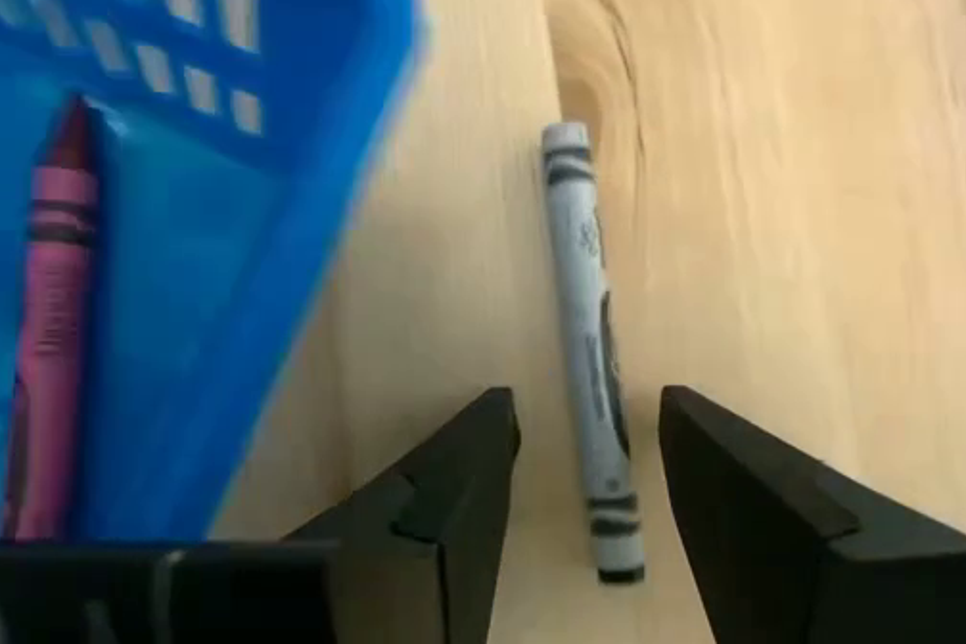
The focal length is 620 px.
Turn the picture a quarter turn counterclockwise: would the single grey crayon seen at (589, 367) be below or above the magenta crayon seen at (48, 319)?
Above
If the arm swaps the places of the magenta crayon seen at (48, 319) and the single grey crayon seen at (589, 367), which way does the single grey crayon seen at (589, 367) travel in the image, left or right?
Left
